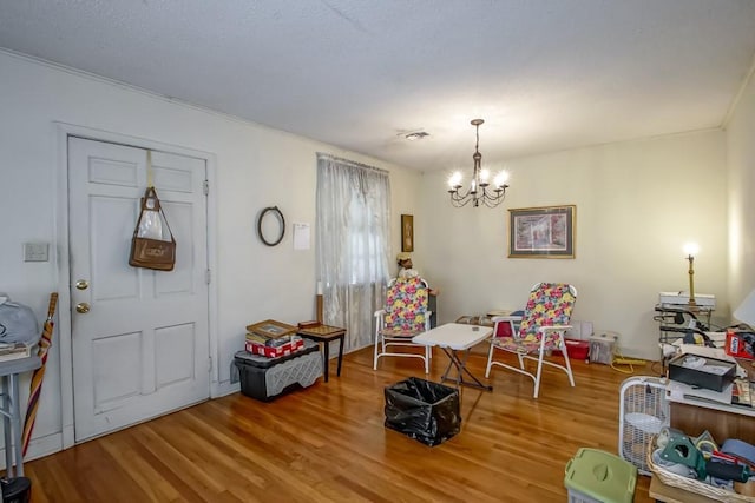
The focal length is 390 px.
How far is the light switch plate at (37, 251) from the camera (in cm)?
235.4
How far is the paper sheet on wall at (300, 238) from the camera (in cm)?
402.0
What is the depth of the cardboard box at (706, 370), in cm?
166.1
